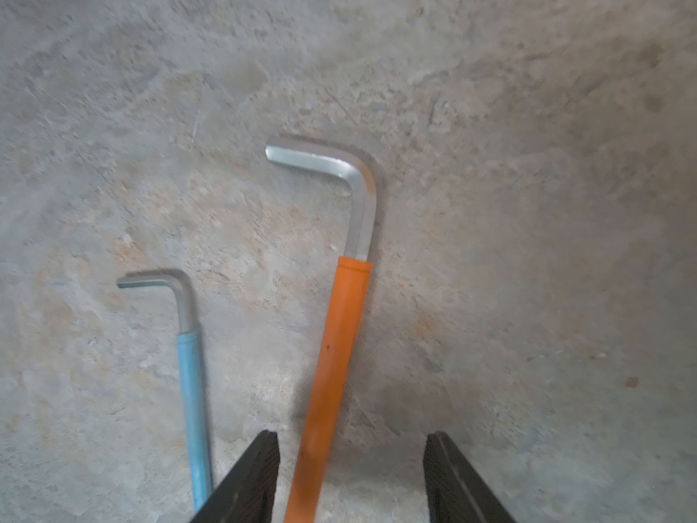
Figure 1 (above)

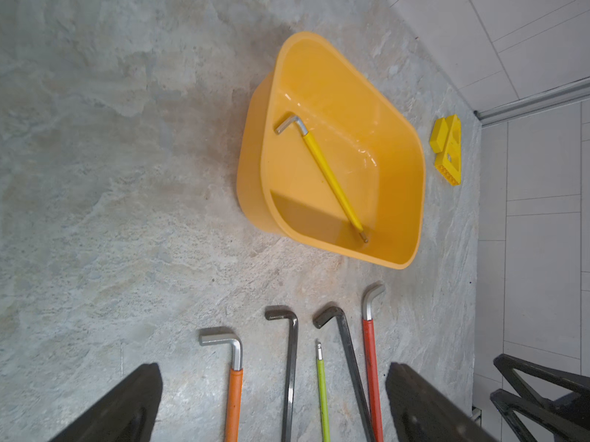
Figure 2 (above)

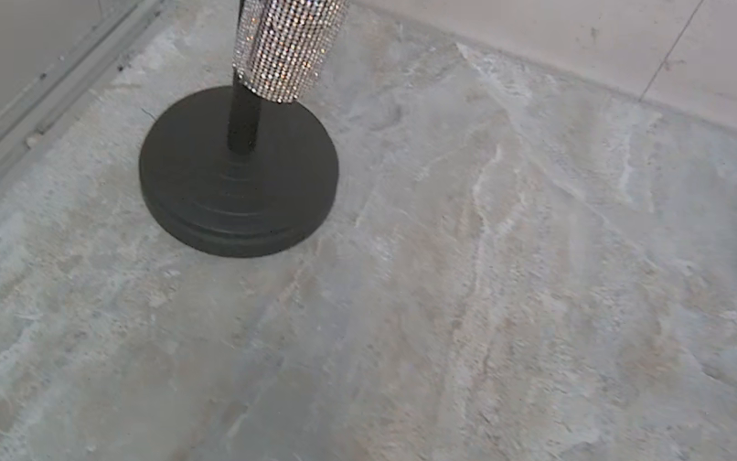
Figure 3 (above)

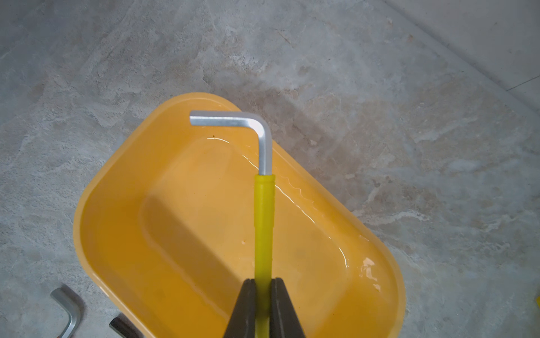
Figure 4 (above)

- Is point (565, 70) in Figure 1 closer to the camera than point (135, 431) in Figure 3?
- Yes
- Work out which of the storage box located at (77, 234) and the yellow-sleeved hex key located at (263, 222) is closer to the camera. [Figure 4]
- The yellow-sleeved hex key
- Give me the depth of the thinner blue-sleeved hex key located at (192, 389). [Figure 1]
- Around 4.4 inches
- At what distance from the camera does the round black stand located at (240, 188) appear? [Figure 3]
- Around 12.3 inches
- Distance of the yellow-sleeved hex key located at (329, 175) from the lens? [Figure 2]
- Around 11.7 inches
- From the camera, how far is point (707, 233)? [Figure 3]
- Around 15.2 inches
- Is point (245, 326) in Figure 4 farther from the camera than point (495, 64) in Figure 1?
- No
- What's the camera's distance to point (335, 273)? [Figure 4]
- Around 8.1 inches
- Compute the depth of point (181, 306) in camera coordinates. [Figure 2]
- Around 7.5 inches
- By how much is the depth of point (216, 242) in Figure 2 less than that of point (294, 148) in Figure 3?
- 5.0 inches
